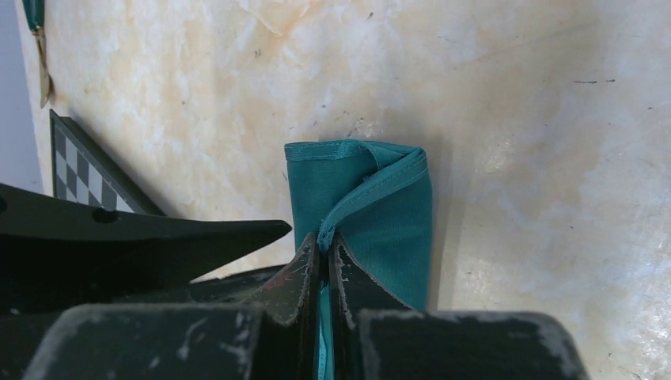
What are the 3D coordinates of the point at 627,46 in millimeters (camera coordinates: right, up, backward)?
(103, 52, -120)

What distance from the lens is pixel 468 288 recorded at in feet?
0.553

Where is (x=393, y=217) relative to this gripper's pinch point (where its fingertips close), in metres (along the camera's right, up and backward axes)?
(0.033, 0.008, -0.020)

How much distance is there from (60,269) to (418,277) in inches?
6.19

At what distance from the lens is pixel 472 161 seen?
15.8 cm

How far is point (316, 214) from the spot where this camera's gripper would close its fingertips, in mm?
45

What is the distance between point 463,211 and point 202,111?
216 millimetres

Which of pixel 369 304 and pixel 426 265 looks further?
pixel 426 265

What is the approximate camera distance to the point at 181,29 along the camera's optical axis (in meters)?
0.275

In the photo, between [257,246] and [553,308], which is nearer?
[553,308]

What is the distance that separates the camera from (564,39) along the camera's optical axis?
130mm

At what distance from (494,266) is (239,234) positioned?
0.120 m

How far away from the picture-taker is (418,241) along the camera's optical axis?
6.81 inches

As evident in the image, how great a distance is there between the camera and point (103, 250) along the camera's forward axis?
5.19 inches

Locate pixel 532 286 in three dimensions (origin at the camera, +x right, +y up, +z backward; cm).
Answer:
(8.7, -4.2, -15.1)

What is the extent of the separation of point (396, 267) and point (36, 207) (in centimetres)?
15.1

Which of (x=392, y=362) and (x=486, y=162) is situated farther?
(x=486, y=162)

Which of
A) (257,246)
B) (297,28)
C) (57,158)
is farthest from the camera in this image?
(57,158)

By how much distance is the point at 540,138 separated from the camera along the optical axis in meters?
0.140

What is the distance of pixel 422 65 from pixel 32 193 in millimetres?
168

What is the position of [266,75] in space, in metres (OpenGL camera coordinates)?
(-0.046, 0.077, -0.227)

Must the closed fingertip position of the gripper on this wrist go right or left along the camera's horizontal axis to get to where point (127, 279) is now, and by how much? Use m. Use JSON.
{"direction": "left", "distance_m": 0.091}

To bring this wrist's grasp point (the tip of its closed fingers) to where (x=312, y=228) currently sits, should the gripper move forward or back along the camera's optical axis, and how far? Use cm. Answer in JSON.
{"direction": "forward", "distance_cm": 4.7}

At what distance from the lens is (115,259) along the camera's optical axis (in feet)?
0.455

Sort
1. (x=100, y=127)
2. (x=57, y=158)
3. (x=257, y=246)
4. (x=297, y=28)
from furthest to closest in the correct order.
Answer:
(x=57, y=158) → (x=100, y=127) → (x=297, y=28) → (x=257, y=246)

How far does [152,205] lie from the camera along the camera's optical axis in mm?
345

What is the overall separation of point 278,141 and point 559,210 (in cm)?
16.5
